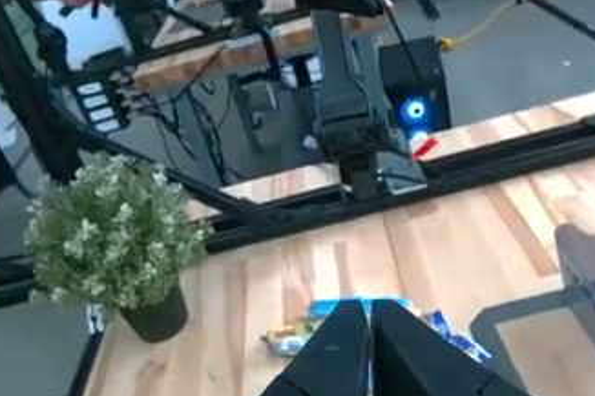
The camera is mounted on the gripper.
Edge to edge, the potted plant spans seventeen centimetres.
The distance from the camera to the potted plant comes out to fifty-eight centimetres.
